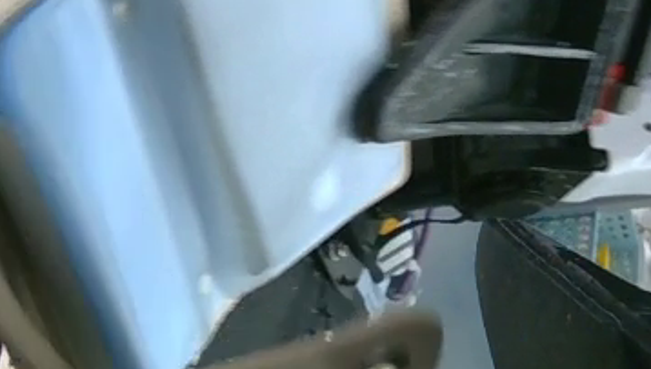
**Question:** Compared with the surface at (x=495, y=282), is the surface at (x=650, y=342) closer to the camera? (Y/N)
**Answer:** Y

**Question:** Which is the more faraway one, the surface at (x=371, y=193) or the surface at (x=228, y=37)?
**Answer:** The surface at (x=371, y=193).

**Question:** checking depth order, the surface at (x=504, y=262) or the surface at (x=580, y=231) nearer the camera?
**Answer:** the surface at (x=504, y=262)

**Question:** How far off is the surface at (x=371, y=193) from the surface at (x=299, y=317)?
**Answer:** Approximately 24.9 cm.

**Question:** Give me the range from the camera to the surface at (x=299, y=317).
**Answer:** The camera is 45.5 cm from the surface at (x=299, y=317).

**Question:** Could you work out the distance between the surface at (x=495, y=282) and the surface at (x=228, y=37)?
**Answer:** About 7.0 cm, straight-line.

